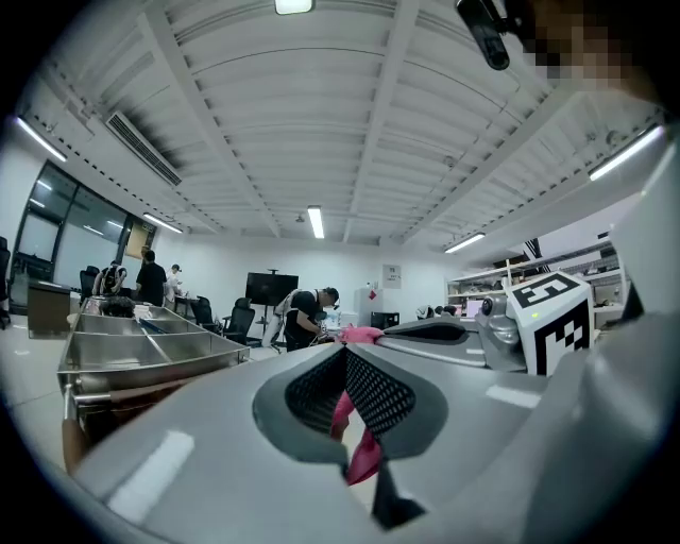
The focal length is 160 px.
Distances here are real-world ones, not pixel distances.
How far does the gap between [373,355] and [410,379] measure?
2.9cm

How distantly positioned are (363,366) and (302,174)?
264.3cm

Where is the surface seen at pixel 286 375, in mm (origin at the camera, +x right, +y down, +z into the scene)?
(-25, 54, 64)

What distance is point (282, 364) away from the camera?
7.4 cm

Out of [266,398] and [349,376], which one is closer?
[266,398]

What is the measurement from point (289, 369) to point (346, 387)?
0.176ft

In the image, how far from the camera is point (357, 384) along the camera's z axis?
0.287ft

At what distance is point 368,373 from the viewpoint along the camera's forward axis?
79 mm

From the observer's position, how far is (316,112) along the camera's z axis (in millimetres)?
1380

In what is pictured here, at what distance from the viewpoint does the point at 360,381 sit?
0.09 meters

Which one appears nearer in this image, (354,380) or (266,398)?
(266,398)

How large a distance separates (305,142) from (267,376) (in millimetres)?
2334

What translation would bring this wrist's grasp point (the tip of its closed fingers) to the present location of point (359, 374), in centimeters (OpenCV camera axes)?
(0.4, 1.6, -2.4)

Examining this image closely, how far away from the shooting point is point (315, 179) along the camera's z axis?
2.35 m

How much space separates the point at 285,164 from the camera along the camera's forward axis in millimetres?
2048

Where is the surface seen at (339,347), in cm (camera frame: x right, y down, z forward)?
(0.0, 5.6, 9.7)

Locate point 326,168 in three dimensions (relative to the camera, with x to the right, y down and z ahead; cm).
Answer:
(-19.6, -135.3, 215.6)

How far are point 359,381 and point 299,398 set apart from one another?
0.131 feet

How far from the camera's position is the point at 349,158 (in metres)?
2.00

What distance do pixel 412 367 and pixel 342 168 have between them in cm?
251.2

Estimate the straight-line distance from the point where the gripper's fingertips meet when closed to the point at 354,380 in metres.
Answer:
0.03

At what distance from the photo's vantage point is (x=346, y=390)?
0.317 ft
